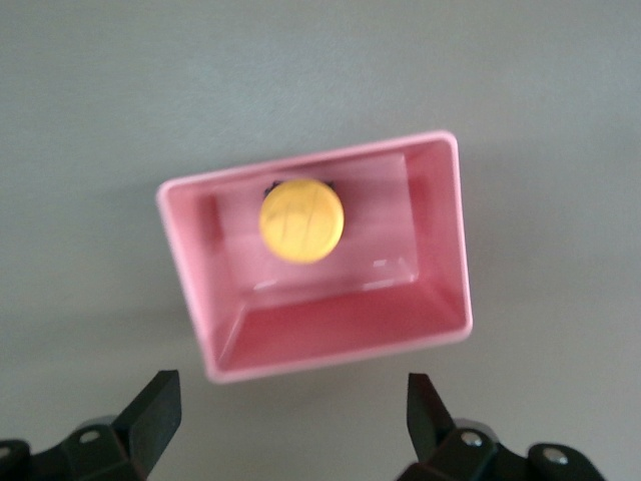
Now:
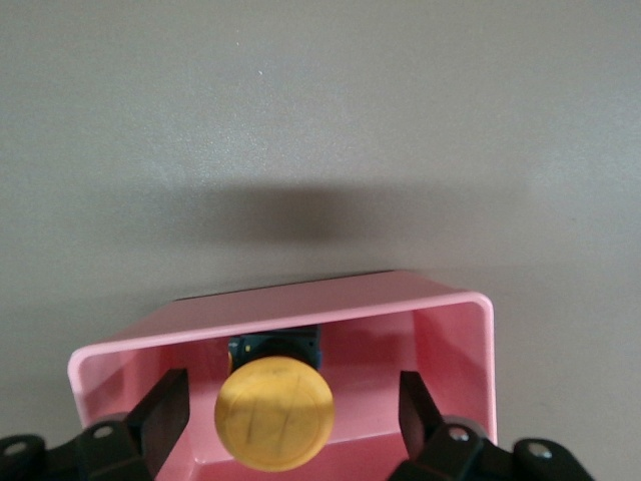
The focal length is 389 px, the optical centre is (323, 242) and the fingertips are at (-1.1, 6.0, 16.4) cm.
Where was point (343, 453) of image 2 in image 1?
[359, 299]
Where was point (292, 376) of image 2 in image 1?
[312, 189]
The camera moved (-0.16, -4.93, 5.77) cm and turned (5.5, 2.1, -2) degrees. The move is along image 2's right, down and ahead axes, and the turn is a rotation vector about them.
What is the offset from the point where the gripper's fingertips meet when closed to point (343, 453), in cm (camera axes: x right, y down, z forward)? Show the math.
In image 1: (359, 299)
Lens distortion: small
With the camera's turn undone = (359, 299) rotated by (-5.5, -2.1, 2) degrees = (343, 339)
Parallax in y = 339 - 453 = -114 px
Pixels from centre = 339 - 242 = 97 px
Depth = (focal length * move down - pixels from centre * move ahead) / parallax = (389 * (-4.93) - 97 * 5.77) / (-114) = (-1917.77 - 559.69) / (-114) = -2477.46 / (-114) = 21.7 cm
Right of the camera ≈ 1.1 cm
Down from the camera ≈ 11.9 cm
Offset = (right, down, depth) - fingertips = (1.1, 11.9, 21.7) - (-1.1, 6.0, 16.4) = (2.2, 5.9, 5.3) cm
Between the fingers? no
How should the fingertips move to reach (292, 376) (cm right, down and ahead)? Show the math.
In image 1: (312, 189)
Lens distortion: small
With the camera's turn undone = (312, 189) rotated by (-5.5, -2.1, 2) degrees = (299, 226)
Parallax in y = 226 - 376 = -150 px
Pixels from centre = 226 - 242 = -16 px
Depth = (focal length * move down - pixels from centre * move ahead) / parallax = (389 * (-4.93) - (-16) * 5.77) / (-150) = (-1917.77 - (-92.32)) / (-150) = -1825.45 / (-150) = 12.2 cm
Right of the camera = (x - centre x) * depth / focal length = (292 - 323) * 12.2 / 389 = -1.0 cm
Down from the camera = (y - centre y) * depth / focal length = (376 - 242) * 12.2 / 389 = 4.2 cm
Offset = (right, down, depth) - fingertips = (-1.0, 4.2, 12.2) - (-1.1, 6.0, 16.4) = (0.1, -1.8, -4.2) cm
Between the fingers? no
